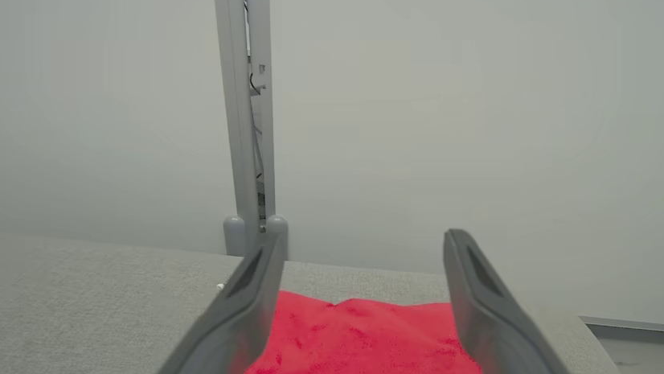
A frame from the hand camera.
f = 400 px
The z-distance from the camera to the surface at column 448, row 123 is 59.3 centimetres.
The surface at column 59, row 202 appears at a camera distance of 71.6 centimetres.
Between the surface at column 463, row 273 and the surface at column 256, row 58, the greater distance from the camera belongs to the surface at column 256, row 58.
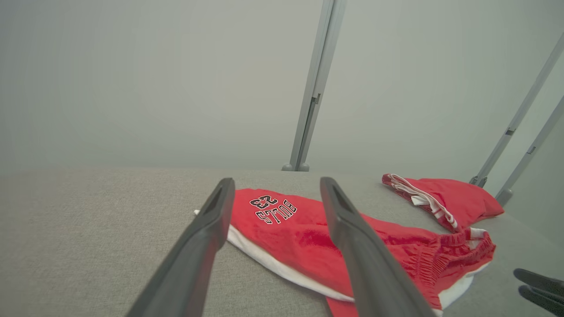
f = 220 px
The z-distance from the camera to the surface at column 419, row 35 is 67.0 centimetres.
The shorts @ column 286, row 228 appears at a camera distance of 23.9 centimetres.
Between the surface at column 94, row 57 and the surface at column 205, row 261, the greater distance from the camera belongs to the surface at column 94, row 57.
